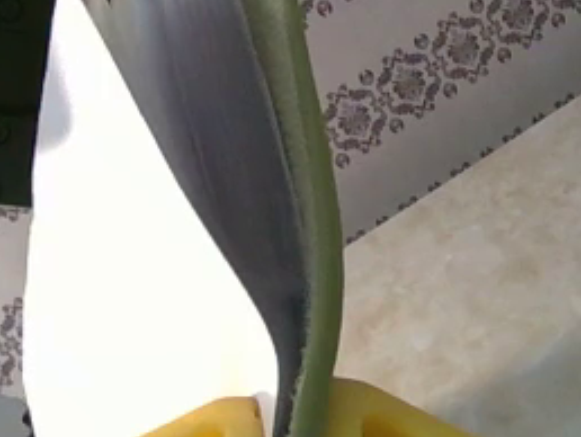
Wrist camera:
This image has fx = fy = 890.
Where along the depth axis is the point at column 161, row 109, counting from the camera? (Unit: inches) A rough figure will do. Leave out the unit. 4
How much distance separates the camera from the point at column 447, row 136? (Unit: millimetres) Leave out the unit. 836
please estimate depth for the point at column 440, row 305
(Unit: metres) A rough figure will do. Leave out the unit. 0.66
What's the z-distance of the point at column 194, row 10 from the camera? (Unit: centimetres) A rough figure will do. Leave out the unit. 10
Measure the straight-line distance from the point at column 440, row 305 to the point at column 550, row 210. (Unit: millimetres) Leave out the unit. 111
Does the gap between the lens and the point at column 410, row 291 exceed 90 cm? No.
